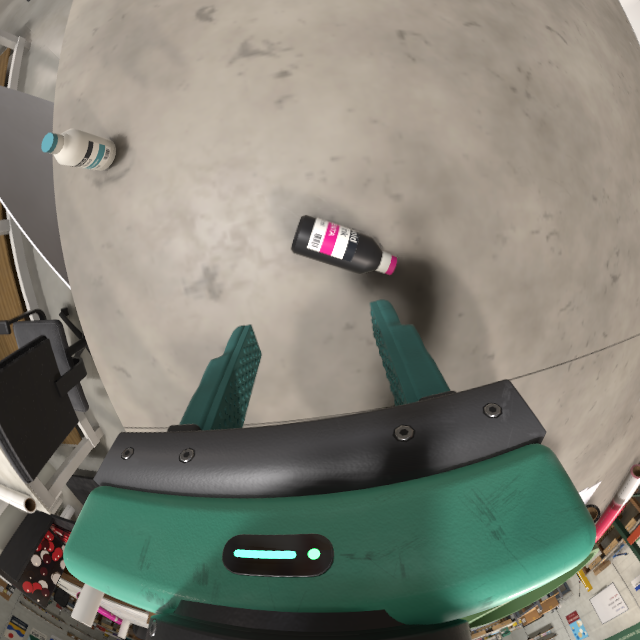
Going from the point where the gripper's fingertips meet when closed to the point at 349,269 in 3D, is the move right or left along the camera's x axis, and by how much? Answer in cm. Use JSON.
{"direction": "right", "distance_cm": 4.3}

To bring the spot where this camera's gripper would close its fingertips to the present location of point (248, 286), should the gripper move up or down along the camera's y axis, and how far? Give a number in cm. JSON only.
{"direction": "up", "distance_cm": 5.6}

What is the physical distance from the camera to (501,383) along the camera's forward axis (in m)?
0.060

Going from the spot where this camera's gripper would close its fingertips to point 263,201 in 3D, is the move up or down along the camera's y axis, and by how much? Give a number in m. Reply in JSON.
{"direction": "up", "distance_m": 0.176}

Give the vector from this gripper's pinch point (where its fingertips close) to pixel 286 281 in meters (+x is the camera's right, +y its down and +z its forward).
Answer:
(-0.047, -0.063, 0.282)

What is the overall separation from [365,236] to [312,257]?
3.01 inches

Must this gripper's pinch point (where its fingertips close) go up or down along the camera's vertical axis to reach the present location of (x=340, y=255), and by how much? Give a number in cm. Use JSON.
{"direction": "up", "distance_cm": 8.8}

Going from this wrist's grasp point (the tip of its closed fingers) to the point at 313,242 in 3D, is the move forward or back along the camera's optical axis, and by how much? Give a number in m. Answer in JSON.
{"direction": "forward", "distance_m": 0.210}

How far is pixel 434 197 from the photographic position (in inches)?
15.68

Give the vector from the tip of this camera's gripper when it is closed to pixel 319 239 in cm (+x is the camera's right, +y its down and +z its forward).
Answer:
(0.3, -10.7, 20.9)

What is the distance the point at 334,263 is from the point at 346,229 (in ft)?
0.159

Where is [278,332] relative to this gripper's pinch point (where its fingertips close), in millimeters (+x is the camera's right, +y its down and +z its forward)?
(-62, 15, 307)

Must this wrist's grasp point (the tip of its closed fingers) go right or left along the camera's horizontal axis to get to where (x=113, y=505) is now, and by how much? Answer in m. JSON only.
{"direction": "left", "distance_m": 0.044}

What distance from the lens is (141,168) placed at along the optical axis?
1.195 ft

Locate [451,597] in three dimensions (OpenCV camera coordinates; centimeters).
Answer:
(1.9, 3.9, 2.5)

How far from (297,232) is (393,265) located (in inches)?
5.42

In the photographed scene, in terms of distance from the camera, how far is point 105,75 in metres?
0.293

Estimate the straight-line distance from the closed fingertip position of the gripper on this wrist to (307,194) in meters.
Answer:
0.305

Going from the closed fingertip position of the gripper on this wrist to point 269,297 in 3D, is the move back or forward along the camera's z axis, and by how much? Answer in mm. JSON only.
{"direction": "forward", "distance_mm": 288}

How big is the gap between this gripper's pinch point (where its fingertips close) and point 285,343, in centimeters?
31.9
